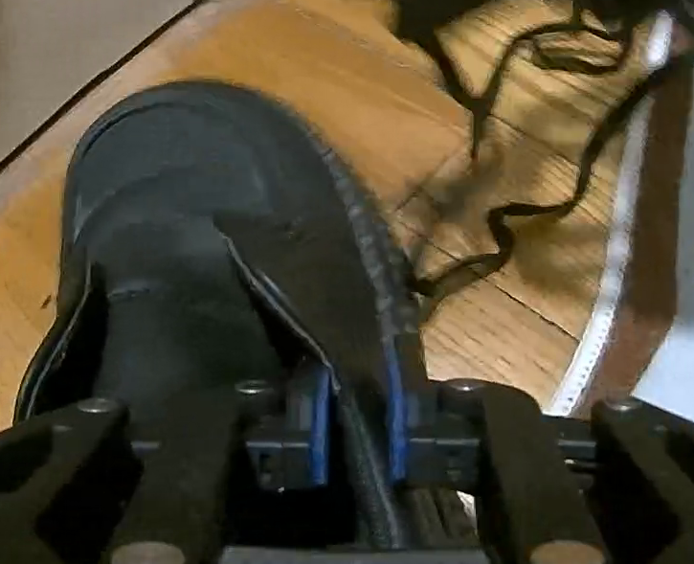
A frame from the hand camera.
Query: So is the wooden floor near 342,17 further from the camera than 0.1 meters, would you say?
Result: Yes
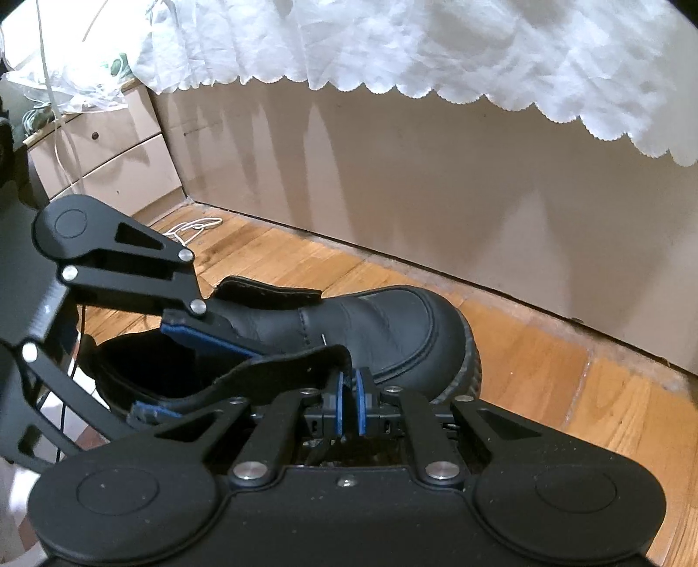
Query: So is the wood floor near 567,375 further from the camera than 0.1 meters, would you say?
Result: Yes
